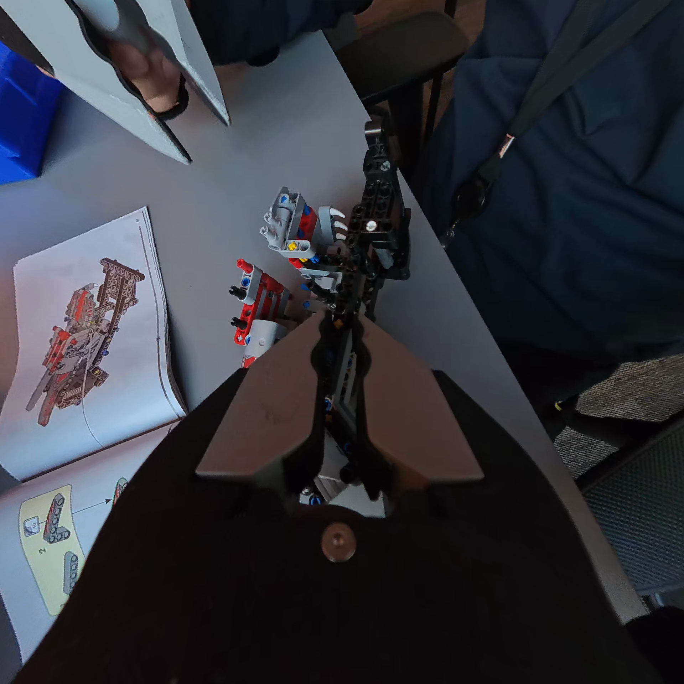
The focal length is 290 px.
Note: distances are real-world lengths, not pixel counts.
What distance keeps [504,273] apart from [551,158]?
0.087 m

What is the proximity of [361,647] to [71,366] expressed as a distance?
273 mm

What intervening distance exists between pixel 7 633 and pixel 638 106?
1.605ft

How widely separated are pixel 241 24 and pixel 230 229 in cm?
17.8

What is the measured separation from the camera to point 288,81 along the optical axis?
273 millimetres

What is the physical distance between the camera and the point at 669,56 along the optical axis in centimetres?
14.7

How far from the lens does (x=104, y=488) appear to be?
0.174 m

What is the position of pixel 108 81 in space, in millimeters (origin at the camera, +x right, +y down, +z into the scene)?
(-109, -121, 133)

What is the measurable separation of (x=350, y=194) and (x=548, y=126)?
141mm

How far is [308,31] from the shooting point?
0.923ft

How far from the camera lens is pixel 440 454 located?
0.068m

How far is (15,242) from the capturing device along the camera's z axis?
26.4 centimetres

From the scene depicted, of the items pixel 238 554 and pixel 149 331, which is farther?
pixel 149 331

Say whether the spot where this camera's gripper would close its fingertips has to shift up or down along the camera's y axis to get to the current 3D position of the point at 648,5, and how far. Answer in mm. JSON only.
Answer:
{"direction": "up", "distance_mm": 156}

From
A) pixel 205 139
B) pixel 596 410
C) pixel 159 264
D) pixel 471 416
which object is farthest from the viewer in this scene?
pixel 596 410

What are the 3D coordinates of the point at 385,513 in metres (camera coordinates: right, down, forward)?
(0.025, 0.100, 0.168)

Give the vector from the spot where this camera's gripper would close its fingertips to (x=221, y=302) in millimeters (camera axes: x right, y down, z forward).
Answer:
(-93, -16, 69)

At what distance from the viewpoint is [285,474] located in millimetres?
68

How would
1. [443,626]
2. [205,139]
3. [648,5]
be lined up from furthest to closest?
[205,139] > [648,5] > [443,626]

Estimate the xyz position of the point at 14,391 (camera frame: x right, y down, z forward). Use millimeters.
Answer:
(-245, 37, 214)

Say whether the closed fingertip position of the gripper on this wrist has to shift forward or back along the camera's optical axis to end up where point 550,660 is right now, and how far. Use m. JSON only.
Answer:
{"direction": "back", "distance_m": 0.114}

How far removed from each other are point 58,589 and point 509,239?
0.391 metres

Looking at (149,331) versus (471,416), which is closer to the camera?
(471,416)

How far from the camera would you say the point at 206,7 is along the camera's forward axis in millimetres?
229

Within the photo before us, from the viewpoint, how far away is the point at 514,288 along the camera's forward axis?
10.03 inches

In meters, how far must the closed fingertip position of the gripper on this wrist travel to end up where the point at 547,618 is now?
0.127
